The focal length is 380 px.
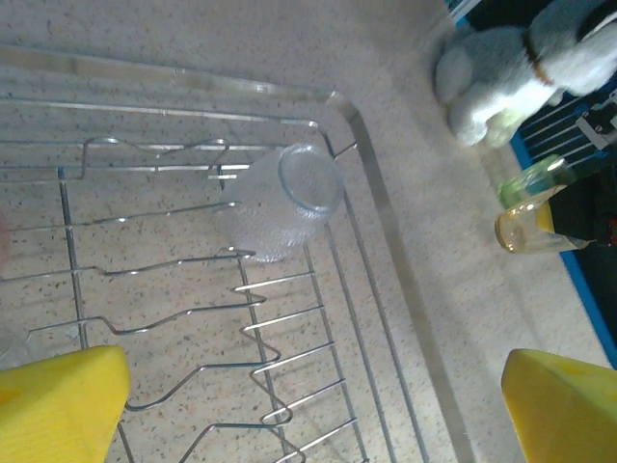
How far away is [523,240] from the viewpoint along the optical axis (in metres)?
0.475

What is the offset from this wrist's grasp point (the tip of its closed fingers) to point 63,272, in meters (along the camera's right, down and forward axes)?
(-0.153, -0.009, 0.137)

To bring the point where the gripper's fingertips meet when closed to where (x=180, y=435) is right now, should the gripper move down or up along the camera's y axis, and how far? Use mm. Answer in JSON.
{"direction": "down", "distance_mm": 104}

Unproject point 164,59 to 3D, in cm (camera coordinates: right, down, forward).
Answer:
(-13.1, -15.6, 33.8)

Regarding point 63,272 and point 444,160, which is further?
point 444,160

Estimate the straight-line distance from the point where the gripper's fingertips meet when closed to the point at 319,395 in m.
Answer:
0.241

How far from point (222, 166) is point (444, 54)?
0.403 m

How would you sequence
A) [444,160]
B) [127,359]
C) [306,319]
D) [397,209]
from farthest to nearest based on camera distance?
[444,160] → [397,209] → [306,319] → [127,359]

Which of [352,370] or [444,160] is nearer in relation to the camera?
[352,370]

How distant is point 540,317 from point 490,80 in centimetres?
32.5

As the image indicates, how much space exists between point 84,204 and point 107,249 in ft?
0.119

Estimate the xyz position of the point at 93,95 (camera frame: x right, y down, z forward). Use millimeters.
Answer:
(-171, -107, 295)

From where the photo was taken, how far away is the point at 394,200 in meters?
0.434

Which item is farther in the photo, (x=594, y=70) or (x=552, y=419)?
(x=594, y=70)

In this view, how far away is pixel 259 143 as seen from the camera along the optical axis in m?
0.362

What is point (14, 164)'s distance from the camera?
25.3 cm

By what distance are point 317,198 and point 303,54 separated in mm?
266

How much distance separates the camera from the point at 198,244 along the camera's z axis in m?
0.300

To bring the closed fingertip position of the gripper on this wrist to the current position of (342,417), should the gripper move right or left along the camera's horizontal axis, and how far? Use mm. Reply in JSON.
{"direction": "right", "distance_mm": 28}

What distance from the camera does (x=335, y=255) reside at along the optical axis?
14.29 inches

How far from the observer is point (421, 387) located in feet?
1.205

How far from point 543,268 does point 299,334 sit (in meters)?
0.423

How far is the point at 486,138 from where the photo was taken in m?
0.571

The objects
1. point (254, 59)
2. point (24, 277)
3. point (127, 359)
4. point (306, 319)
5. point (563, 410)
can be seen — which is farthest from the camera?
point (254, 59)

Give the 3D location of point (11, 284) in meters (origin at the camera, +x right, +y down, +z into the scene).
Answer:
(-0.185, 0.033, 0.231)

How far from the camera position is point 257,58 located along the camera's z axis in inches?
15.59

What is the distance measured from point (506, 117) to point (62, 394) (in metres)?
0.610
